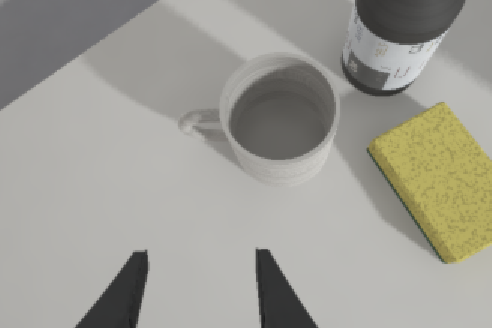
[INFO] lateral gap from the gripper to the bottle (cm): right: 11.6
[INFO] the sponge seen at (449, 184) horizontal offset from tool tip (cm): right: 16.6
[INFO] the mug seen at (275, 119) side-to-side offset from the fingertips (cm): right: 5.1
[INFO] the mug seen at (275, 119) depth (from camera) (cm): 34.8
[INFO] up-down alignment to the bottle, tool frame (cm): up: 7.1
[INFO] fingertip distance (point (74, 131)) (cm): 25.3
